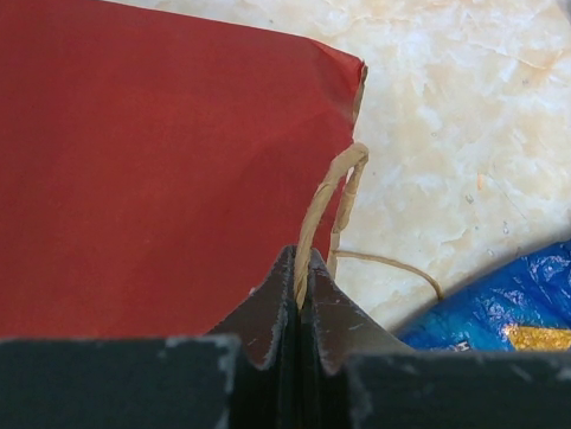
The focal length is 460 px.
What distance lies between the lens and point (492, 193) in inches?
15.05

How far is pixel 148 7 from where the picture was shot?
39.3cm

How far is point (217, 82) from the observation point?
35.0 centimetres

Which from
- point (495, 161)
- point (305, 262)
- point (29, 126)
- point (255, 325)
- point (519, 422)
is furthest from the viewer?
point (495, 161)

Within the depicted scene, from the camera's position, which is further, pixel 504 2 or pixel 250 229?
pixel 504 2

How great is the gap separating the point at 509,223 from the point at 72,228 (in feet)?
1.10

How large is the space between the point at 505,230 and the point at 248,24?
280 mm

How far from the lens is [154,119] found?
33.9cm

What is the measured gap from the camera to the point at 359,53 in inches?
15.61

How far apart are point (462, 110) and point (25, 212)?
34.8 centimetres

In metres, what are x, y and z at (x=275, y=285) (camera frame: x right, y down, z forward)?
(-0.002, 0.017, 0.116)

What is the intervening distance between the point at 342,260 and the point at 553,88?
246 millimetres

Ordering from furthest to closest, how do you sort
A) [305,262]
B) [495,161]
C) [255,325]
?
[495,161], [305,262], [255,325]

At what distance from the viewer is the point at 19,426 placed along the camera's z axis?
0.03m

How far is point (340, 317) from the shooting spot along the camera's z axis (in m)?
0.10

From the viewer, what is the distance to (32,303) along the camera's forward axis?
30.1cm

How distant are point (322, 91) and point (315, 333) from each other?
0.30 meters

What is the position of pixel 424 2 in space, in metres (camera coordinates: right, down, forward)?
(0.126, -0.191, 0.407)

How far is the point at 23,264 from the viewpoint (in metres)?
0.30

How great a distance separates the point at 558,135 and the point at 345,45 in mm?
202

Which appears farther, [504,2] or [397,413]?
[504,2]

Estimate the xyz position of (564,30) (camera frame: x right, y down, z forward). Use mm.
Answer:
(257, -169, 409)

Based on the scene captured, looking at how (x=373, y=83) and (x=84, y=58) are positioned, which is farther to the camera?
(x=373, y=83)
